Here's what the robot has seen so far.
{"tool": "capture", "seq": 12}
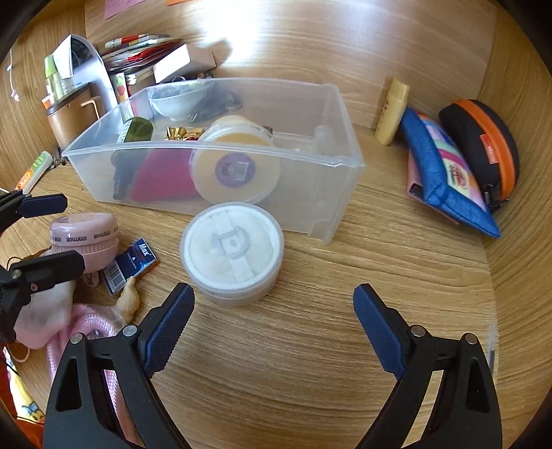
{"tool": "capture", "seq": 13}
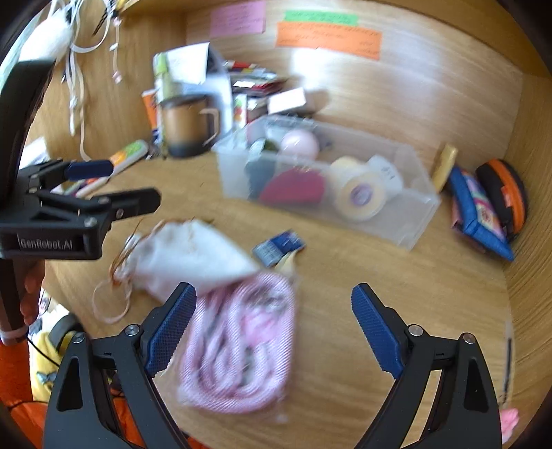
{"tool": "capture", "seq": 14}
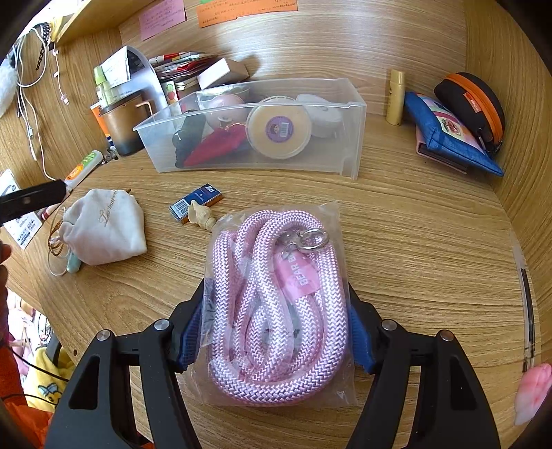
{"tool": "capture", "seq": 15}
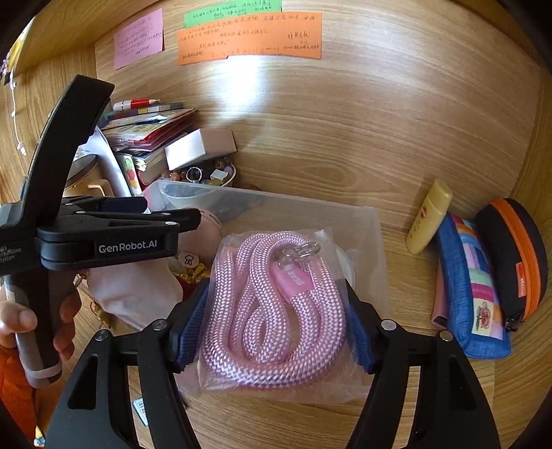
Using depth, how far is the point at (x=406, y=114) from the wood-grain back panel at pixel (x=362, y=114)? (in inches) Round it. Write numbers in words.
Two inches.
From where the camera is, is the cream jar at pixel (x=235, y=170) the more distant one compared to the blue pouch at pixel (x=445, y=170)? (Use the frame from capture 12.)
No.
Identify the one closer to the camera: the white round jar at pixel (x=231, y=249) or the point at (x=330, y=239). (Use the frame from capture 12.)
The white round jar at pixel (x=231, y=249).
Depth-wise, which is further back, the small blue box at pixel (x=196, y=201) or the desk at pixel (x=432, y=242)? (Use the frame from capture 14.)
The small blue box.
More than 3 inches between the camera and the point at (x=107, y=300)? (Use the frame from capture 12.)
Yes.
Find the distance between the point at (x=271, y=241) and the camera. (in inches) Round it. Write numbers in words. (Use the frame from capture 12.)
Five inches.
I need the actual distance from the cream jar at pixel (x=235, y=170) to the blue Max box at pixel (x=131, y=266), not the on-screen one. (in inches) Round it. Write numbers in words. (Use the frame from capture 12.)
Four inches.
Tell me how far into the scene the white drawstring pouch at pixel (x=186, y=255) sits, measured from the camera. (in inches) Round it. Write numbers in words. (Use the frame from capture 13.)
Six inches.
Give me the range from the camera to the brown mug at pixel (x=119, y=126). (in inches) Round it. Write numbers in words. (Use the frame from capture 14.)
Eleven inches.
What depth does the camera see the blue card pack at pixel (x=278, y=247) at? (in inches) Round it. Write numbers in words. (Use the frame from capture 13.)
Eight inches.
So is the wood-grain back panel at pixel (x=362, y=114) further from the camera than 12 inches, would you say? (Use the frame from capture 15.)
No.
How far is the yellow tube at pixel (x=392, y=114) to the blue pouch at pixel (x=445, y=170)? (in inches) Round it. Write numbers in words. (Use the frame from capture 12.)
Five inches.
